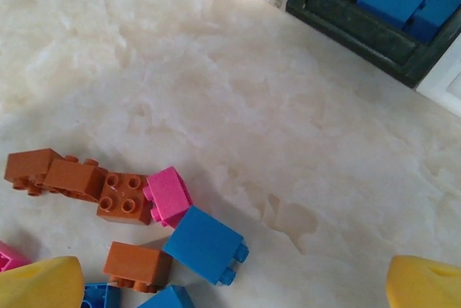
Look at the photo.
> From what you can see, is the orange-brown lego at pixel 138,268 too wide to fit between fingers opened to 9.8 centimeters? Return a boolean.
false
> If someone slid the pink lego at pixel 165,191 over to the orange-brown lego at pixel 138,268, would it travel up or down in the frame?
down
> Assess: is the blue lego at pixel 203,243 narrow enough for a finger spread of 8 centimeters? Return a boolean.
true
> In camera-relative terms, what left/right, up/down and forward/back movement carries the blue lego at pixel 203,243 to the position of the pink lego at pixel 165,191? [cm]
left: 3 centimeters / up: 3 centimeters / forward: 2 centimeters
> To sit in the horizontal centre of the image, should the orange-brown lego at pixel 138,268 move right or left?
right
